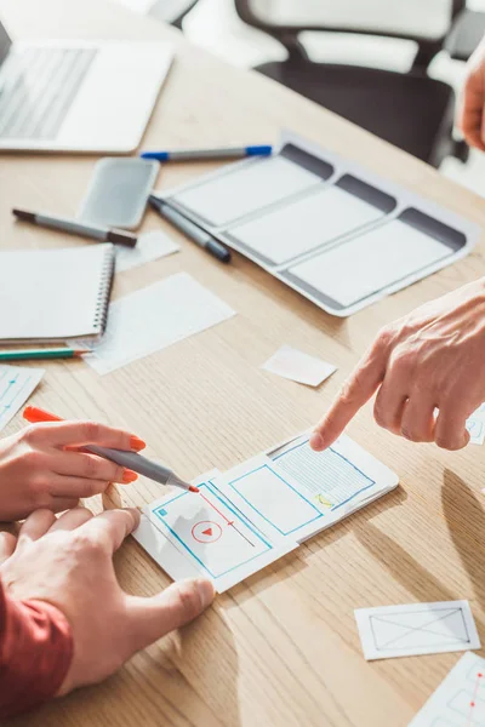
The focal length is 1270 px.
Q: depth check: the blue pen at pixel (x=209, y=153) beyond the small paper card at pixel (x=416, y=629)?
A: yes
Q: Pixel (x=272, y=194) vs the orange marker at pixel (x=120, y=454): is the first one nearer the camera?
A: no
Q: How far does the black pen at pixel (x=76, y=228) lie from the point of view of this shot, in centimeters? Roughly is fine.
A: Around 126 centimeters.
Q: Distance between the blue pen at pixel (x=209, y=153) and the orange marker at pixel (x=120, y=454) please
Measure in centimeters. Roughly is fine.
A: About 49 centimeters apart.
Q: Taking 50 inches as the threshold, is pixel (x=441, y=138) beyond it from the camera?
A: yes
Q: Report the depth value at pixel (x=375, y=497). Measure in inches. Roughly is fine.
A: That's 38 inches.
